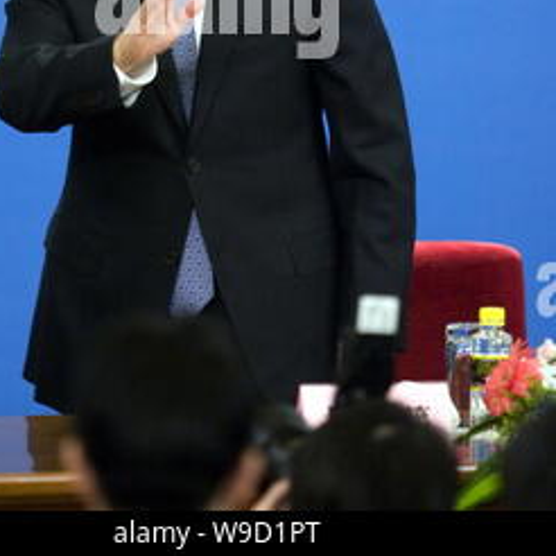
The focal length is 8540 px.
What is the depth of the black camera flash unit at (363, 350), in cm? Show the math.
Opposite edges: (374, 295), (362, 398)
Actual size ~ 11.7 cm
Size in the image = sqrt((374 - 362)**2 + (398 - 295)**2) = 104 px
Distance = focal length * actual size / size in the image = 8540 * 11.7 / 104 = 960.8 cm
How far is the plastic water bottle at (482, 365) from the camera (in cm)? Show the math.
Opposite edges: (504, 308), (471, 424)
Actual size ~ 15.2 cm
Size in the image = sqrt((504 - 471)**2 + (424 - 308)**2) = 121 px
Distance = focal length * actual size / size in the image = 8540 * 15.2 / 121 = 1072.8 cm
